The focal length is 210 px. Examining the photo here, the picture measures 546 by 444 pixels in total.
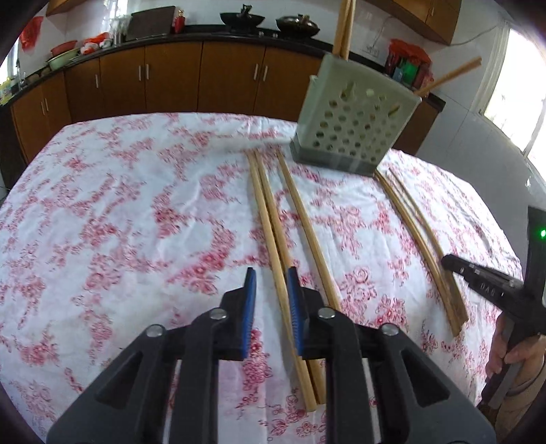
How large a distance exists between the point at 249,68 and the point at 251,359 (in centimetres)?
139.0

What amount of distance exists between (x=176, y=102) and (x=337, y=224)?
141.1cm

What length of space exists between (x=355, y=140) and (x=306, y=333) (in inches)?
9.50

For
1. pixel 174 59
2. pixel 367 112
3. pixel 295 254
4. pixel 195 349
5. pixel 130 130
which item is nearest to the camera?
pixel 195 349

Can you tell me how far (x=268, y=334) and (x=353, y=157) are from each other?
0.787 feet

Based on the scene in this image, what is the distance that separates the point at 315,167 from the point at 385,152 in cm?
10.7

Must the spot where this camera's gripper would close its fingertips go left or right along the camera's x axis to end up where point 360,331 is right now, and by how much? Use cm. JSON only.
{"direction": "right", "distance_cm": 3.7}

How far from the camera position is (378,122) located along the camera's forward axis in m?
0.214

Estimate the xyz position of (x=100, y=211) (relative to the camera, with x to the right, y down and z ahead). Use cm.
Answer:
(-16.7, -1.1, 15.3)

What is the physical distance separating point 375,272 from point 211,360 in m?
0.170

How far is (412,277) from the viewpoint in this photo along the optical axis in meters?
0.182

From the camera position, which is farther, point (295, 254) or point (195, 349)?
point (295, 254)

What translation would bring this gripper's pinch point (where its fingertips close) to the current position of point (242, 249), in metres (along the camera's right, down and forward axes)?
(-0.023, -0.013, 0.036)

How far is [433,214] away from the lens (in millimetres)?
278

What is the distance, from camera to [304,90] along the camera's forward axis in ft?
3.880

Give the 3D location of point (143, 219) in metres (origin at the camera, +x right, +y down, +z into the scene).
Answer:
(-0.114, -0.003, 0.162)

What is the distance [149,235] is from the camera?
15.3cm

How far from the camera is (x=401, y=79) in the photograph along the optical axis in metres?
1.277

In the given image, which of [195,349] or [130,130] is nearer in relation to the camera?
[195,349]

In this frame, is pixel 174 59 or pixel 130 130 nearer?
pixel 130 130

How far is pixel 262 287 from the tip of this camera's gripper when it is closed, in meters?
0.023

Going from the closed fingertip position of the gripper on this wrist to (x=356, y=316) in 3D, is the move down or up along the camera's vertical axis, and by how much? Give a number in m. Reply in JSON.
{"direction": "down", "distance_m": 0.040}

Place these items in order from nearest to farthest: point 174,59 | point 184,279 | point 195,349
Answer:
1. point 195,349
2. point 184,279
3. point 174,59

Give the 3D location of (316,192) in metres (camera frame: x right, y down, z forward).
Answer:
(0.050, -0.035, 0.233)

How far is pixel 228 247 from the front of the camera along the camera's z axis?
0.539ft

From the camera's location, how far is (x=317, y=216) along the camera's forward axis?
0.208 metres

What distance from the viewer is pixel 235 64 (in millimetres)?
998
